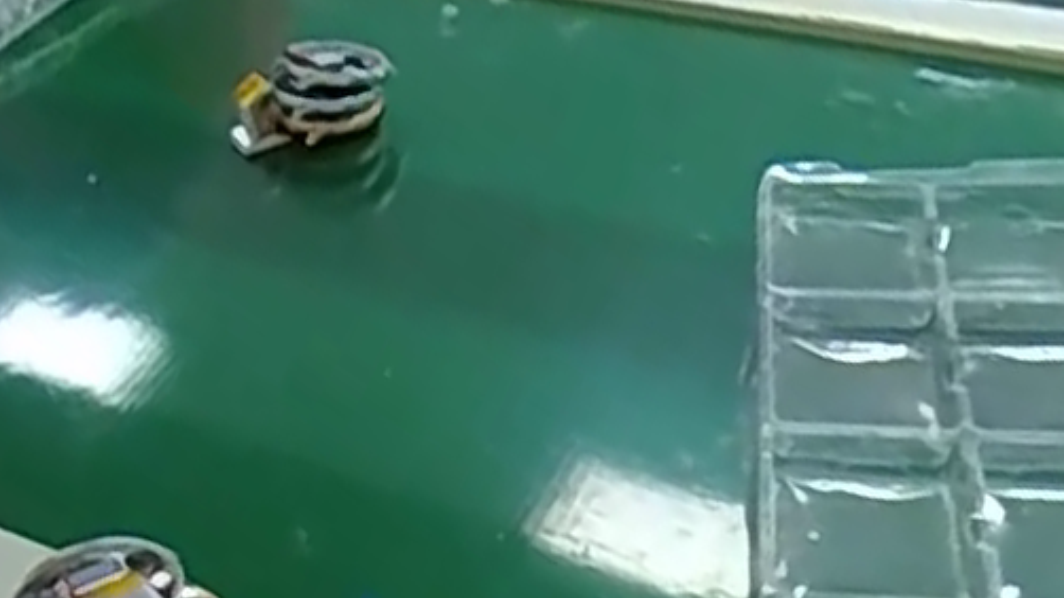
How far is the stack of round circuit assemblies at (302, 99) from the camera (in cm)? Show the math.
Edges: (235, 102), (394, 72)
Physical span ~ 7.0 cm
Span in pixels = sqrt((394 - 235)**2 + (102 - 72)**2) = 162 px
Focal length ~ 1430 px
Distance from the camera = focal length * physical span / span in pixels = 1430 * 7.0 / 162 = 61.8 cm
